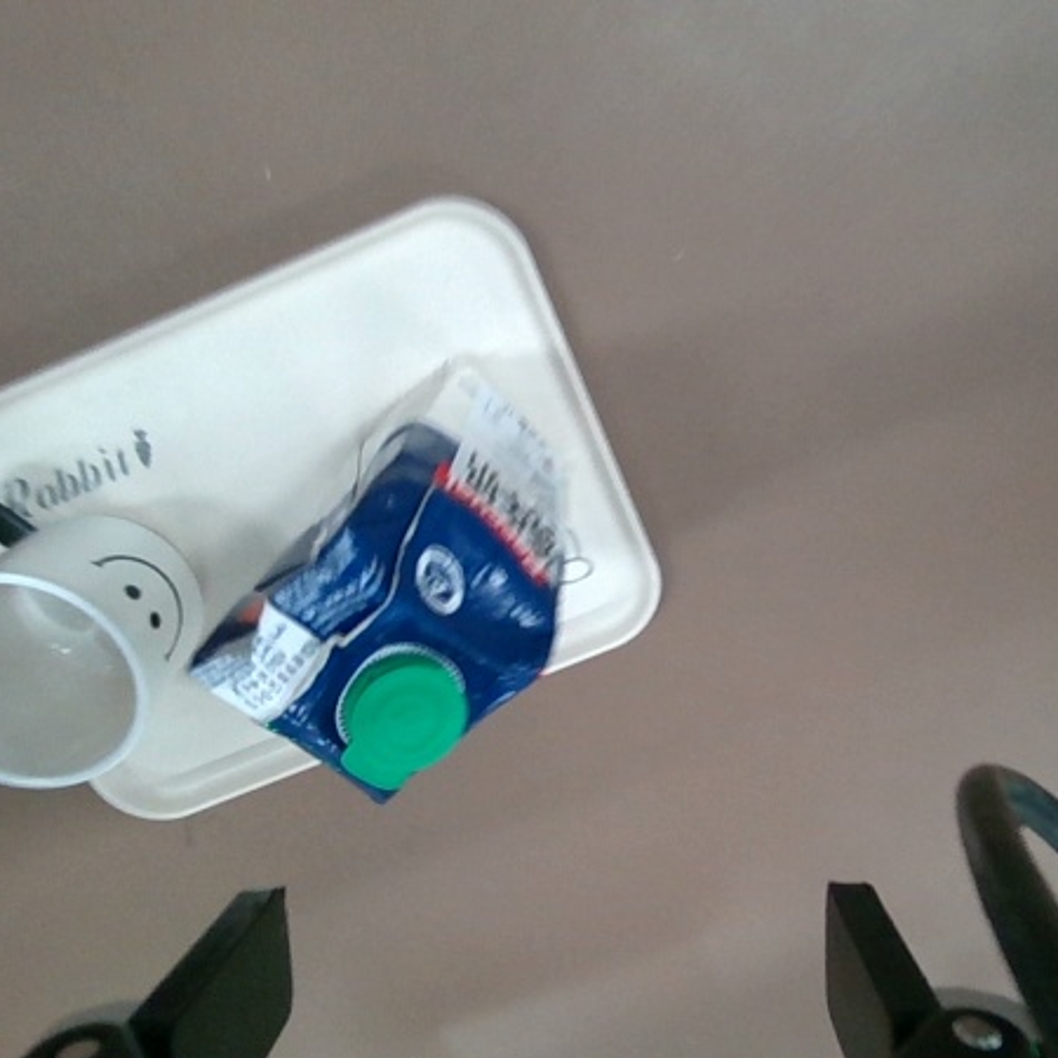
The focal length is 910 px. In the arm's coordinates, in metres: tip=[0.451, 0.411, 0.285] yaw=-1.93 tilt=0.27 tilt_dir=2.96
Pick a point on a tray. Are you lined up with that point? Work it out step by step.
Tray: pixel (212, 429)
Going straight down, the gripper lands at: (556, 609)
Error right in the picture ≈ -0.151 m
Error up in the picture ≈ 0.024 m
Picture right, in the arm's axes = (cos(yaw), sin(yaw)) = (cos(-1.93), sin(-1.93)) = (-0.352, -0.936)
Picture up, in the arm's axes = (-sin(yaw), cos(yaw)) = (0.936, -0.352)
Move = error right × picture right + error up × picture up = -0.151 × (-0.352, -0.936) + 0.024 × (0.936, -0.352) = (0.076, 0.133) m
New position = tip + move = (0.451, 0.411) + (0.076, 0.133) = (0.527, 0.544) m
Length of the move = √(0.076² + 0.133²) = 0.153 m
Lined up (within 0.02 m)? 0.153 ≥ 0.02, so no
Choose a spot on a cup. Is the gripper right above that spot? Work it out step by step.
Cup: pixel (29, 664)
Going straight down, the gripper lands at: (556, 609)
Error right in the picture ≈ -0.249 m
Error up in the picture ≈ -0.081 m
Picture right, in the arm's axes = (cos(yaw), sin(yaw)) = (cos(-1.93), sin(-1.93)) = (-0.352, -0.936)
Picture up, in the arm's axes = (-sin(yaw), cos(yaw)) = (0.936, -0.352)
Move = error right × picture right + error up × picture up = -0.249 × (-0.352, -0.936) + (-0.081) × (0.936, -0.352) = (0.012, 0.262) m
New position = tip + move = (0.451, 0.411) + (0.012, 0.262) = (0.463, 0.673) m
Length of the move = √(0.012² + 0.262²) = 0.262 m
Lined up (within 0.02 m)? 0.262 ≥ 0.02, so no
